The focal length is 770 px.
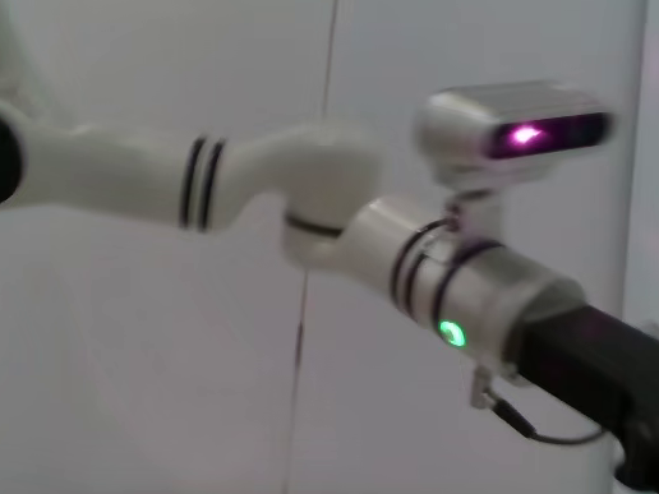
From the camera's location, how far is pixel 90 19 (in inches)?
29.58

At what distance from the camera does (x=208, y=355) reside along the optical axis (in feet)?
2.547

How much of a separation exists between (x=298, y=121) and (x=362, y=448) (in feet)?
1.131

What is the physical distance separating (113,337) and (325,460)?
0.247 m

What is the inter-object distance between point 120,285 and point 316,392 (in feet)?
0.733

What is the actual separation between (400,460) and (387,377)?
0.088 meters

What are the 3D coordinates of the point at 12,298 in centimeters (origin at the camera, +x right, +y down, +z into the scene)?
(-29.9, 4.8, 74.2)

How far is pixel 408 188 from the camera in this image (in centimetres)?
81.4

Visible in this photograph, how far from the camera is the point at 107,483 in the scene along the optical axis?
2.487 ft

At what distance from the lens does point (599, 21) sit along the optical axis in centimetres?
85.0

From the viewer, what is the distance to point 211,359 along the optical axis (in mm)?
777

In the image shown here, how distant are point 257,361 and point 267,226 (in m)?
0.138

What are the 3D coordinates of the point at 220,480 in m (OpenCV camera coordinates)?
(-0.109, 0.234, 0.777)

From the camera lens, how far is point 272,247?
0.787m

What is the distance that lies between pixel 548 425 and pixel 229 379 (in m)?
0.352

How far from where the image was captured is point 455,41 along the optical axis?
82.0 centimetres

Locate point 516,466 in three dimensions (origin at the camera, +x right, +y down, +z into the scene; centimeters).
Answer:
(20.2, 23.7, 83.5)

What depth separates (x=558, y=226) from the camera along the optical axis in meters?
0.845
